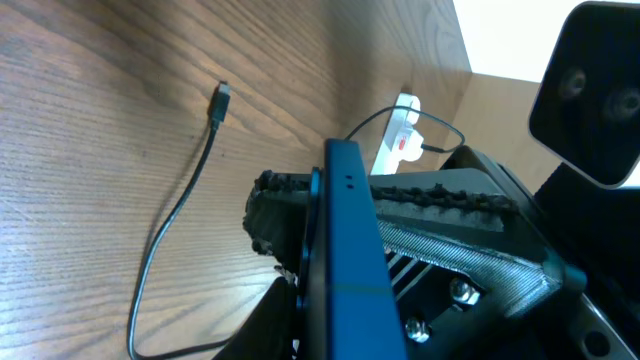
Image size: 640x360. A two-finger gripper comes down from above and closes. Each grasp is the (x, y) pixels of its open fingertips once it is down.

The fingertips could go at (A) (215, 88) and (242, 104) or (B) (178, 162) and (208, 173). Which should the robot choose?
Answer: B

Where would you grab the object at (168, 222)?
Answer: [[180, 162], [207, 170]]

